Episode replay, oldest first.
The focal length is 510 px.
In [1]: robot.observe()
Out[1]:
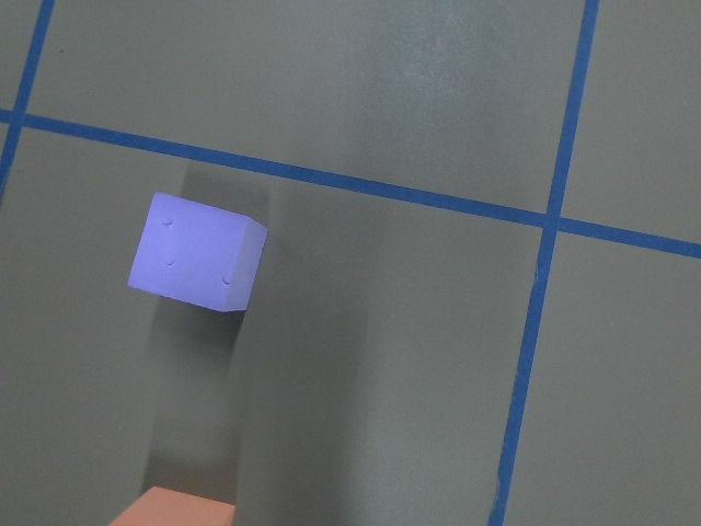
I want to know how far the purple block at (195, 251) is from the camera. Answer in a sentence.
The purple block at (195, 251) has a depth from the camera of 30.8cm.
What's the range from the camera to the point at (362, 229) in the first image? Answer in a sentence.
The distance between the lens and the point at (362, 229) in the first image is 36.7cm.
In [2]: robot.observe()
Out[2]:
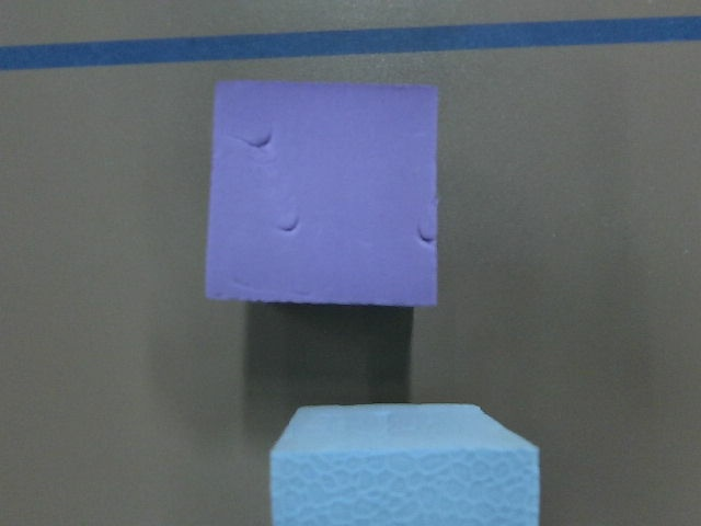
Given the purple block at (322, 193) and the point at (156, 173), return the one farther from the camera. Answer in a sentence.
In this photo, of the purple block at (322, 193) and the point at (156, 173), the more distant one is the point at (156, 173).
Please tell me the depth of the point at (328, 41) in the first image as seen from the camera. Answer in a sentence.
The depth of the point at (328, 41) in the first image is 37.8cm.
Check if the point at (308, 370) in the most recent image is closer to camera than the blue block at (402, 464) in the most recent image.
nope
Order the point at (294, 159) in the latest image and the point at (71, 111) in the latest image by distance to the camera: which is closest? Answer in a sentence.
Between the point at (294, 159) in the latest image and the point at (71, 111) in the latest image, the one closer to the camera is the point at (294, 159) in the latest image.
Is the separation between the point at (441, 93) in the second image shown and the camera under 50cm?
yep
